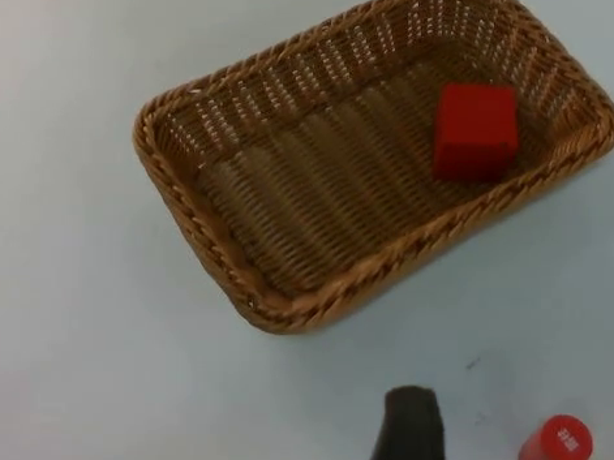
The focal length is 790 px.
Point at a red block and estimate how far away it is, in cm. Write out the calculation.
Pixel: (476, 136)
Opposite edges: (473, 180), (479, 85)
Size in pixels = √((479 - 473)² + (180 - 85)²) = 95 px
Physical size ≈ 6.6 cm
Distance from the camera = focal length × physical size / size in pixels = 790 × 6.6 / 95 = 54.9 cm
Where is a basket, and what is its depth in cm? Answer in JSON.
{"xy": [288, 159], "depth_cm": 57.3}
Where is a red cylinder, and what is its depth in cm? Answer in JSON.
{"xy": [559, 446], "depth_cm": 43.5}
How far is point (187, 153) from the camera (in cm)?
55.3
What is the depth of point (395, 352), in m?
0.52
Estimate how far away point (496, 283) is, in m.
0.55
